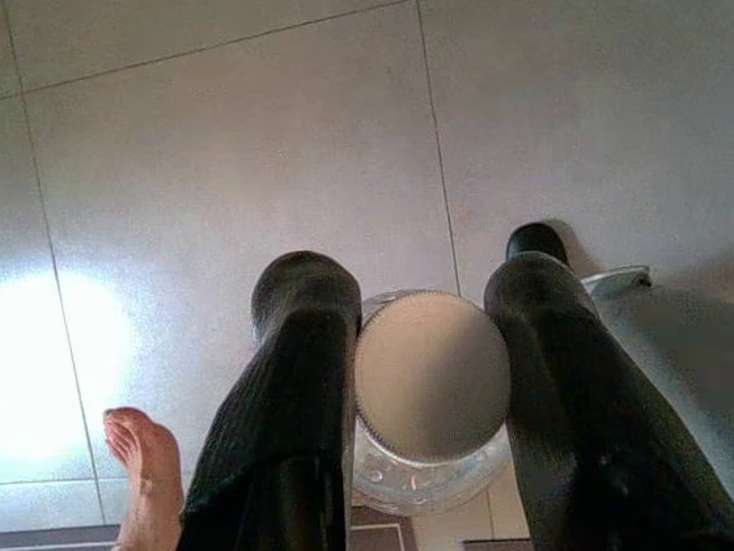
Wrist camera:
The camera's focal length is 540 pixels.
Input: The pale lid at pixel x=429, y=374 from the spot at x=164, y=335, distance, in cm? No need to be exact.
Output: ~73 cm
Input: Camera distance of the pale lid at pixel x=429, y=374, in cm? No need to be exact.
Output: It's about 8 cm away.
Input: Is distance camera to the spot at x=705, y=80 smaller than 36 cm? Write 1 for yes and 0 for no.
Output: 0
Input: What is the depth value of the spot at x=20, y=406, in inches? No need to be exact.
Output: The camera is 32 in from the spot at x=20, y=406.
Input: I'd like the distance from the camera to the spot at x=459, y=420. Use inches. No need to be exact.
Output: The camera is 3 in from the spot at x=459, y=420.
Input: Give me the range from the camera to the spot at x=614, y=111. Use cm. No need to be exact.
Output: 58 cm from the camera.
